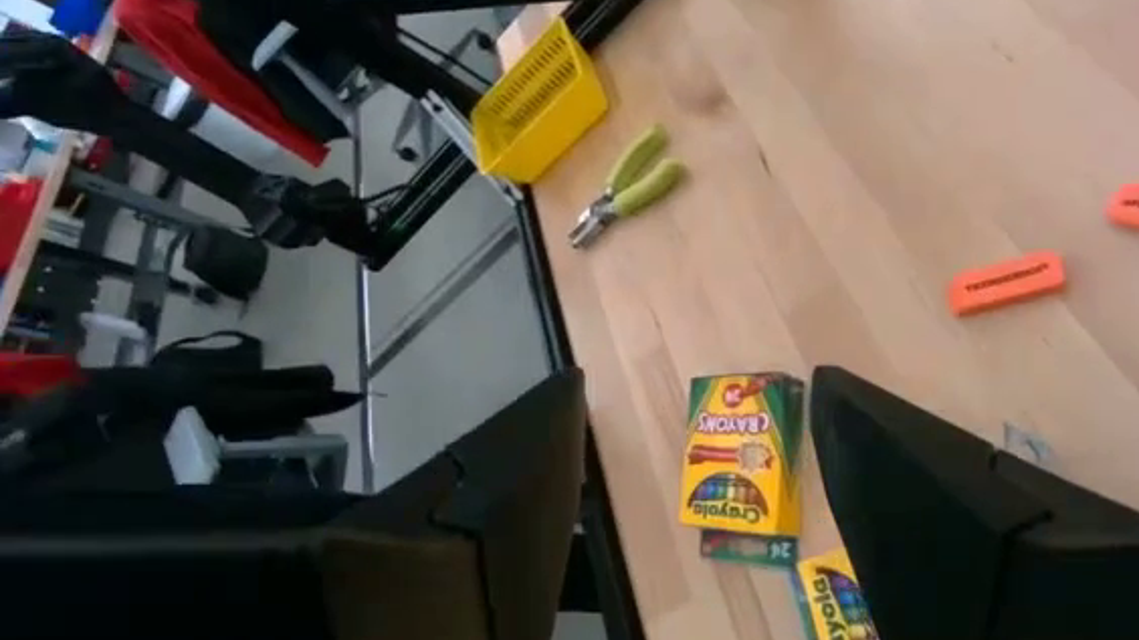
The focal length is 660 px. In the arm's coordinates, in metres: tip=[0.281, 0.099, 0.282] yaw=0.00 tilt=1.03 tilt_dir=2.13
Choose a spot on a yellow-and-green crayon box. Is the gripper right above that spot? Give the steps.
Yellow-and-green crayon box: at (748, 406)
Going straight down, the gripper lands at: (1080, 530)
Error right in the image: about -0.157 m
Error up in the image: about 0.082 m
Image right, in the arm's axes = (cos(yaw), sin(yaw)) = (cos(0.00), sin(0.00)) = (1.000, 0.000)
Image up, in the arm's axes = (-sin(yaw), cos(yaw)) = (0.000, 1.000)
Move = error right * image right + error up * image up = -0.157 * (1.000, 0.000) + 0.082 * (0.000, 1.000) = (-0.157, 0.082) m
Goal = tip + move = (0.281, 0.099) + (-0.157, 0.082) = (0.124, 0.181) m
Distance to move = sqrt((-0.157)^2 + 0.082^2) = 0.177 m
Lined up (within 0.02 m)? 0.177 >= 0.02, so no
